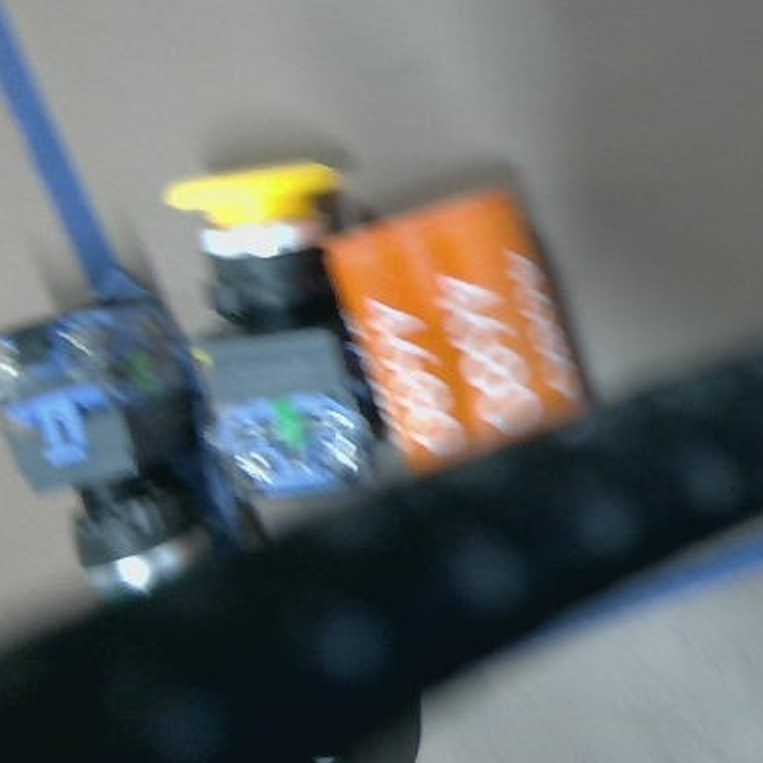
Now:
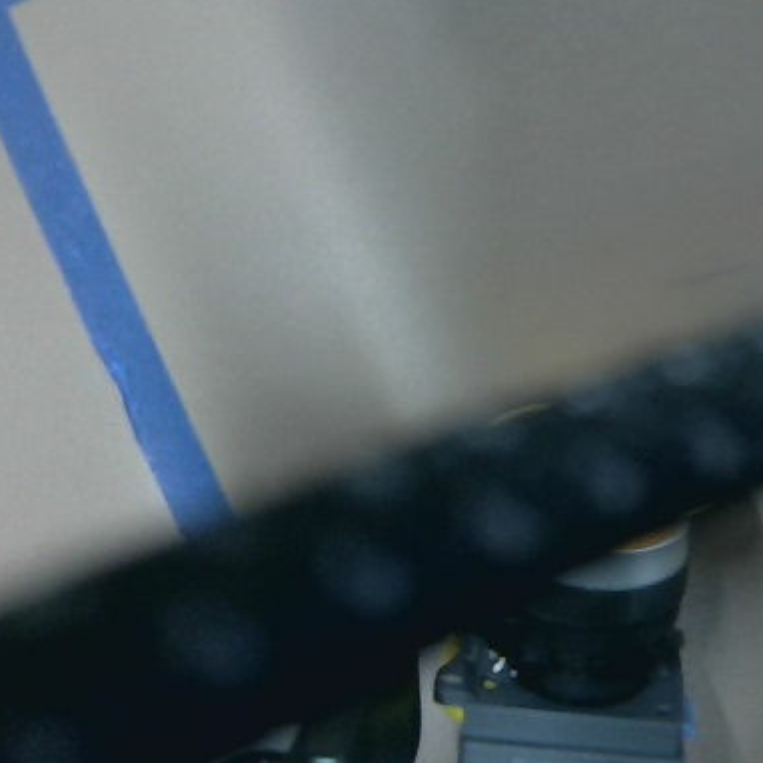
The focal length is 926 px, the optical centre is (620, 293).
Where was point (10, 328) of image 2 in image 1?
out of view
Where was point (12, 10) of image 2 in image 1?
out of view
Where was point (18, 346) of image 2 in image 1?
out of view
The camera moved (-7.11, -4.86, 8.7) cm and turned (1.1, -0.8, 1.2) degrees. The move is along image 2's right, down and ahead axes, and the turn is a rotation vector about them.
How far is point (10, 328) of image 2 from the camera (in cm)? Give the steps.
Same point in image 1: out of view, so can't triangulate
Depth by eye ≈ 16.2 cm
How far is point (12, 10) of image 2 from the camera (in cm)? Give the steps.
Same point in image 1: out of view, so can't triangulate
Depth by eye ≈ 15.5 cm
